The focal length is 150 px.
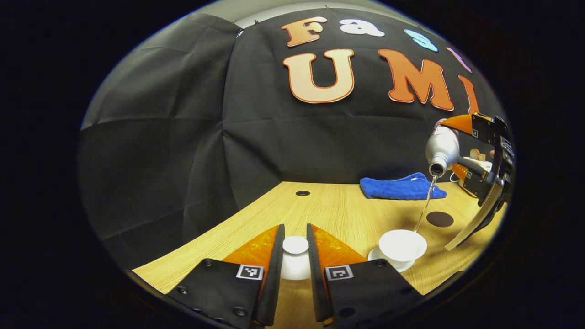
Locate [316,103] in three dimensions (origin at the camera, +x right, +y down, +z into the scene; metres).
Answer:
(0.100, -0.305, 0.555)

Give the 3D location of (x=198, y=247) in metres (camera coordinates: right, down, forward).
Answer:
(-0.187, 0.180, 0.202)

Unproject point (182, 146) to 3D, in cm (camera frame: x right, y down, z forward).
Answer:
(-40.6, -8.4, 42.2)

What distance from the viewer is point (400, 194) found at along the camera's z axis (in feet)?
1.336

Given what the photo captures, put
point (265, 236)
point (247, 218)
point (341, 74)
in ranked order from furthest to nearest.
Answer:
point (341, 74), point (247, 218), point (265, 236)

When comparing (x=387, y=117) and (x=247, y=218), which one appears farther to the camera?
(x=387, y=117)

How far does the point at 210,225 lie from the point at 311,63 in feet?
3.131

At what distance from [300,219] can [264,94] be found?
0.615m

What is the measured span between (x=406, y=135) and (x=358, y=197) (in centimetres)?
36.3

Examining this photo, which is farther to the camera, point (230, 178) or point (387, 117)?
point (230, 178)

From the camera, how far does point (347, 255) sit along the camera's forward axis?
0.268 ft

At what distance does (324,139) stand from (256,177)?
1.297 ft

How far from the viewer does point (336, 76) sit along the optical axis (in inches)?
19.25

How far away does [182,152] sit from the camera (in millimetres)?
425

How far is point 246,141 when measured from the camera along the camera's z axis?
0.670 m

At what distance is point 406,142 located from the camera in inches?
18.73

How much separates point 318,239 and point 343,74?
655 mm

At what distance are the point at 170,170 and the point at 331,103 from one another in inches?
26.76

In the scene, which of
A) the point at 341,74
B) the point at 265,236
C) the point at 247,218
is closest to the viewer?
the point at 265,236

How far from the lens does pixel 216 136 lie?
1.952 feet

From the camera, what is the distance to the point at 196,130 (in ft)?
1.570

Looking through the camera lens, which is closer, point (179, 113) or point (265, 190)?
point (179, 113)

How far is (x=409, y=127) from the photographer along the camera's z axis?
0.447 m
